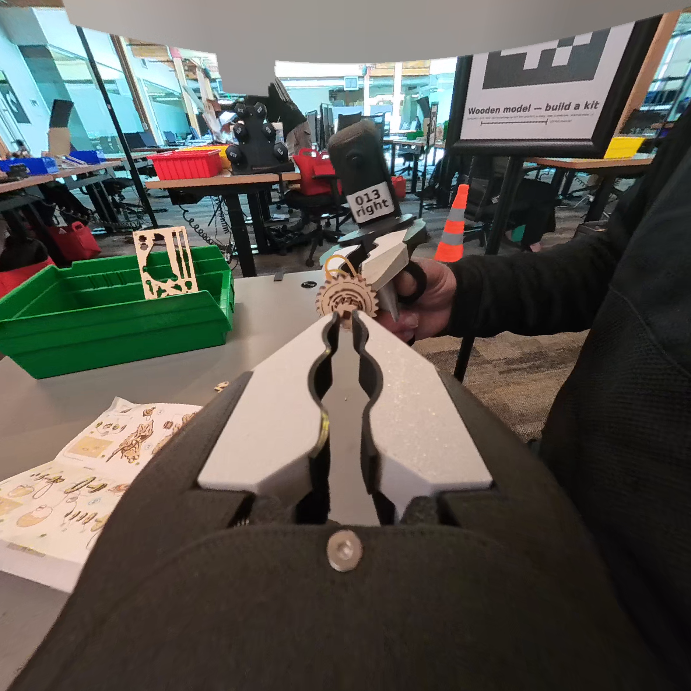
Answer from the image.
[request] Compute the depth of the printed instruction sheet at (70,488) in camera coordinates.
[reply] roughly 28.1 centimetres
[request] Looking at this photo, what's the depth of the spot at (666,417)?
[reply] roughly 14.6 centimetres
[request] In three-dimensional space, how far apart are the printed instruction sheet at (70,488) and the green plastic bin at (108,328)?
[reply] roughly 21.7 centimetres
[request] Which would the camera see as farther away: the cut-out wooden parts sheet at (166,266) or the toothed wooden gear wheel at (346,301)?
[reply] the cut-out wooden parts sheet
